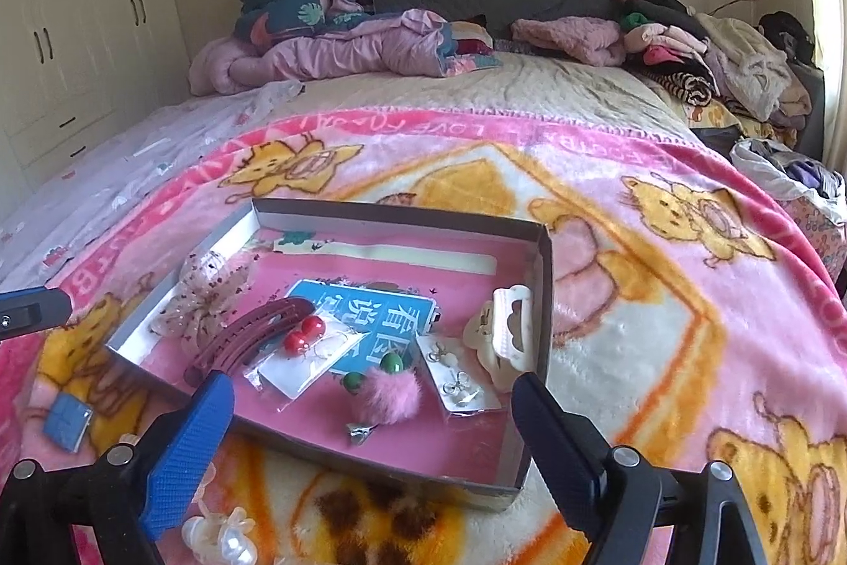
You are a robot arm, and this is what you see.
(1) From this vantage point, how far off is the blue card @ (391, 319), in inches? Use a full sentence.
Solution: The range from the camera to the blue card @ (391, 319) is 11.1 in.
(2) Width across the fluffy pink pompom clip @ (387, 398), please. Measure in inches. Use a full sentence.
Solution: A gripper closing on the fluffy pink pompom clip @ (387, 398) needs an opening of about 1.4 in.
(3) How far is it from the fluffy pink pompom clip @ (387, 398) over to the blanket @ (698, 325), in inches? Use a full sentence.
Solution: Measured in 3D, the distance from the fluffy pink pompom clip @ (387, 398) to the blanket @ (698, 325) is 10.2 in.
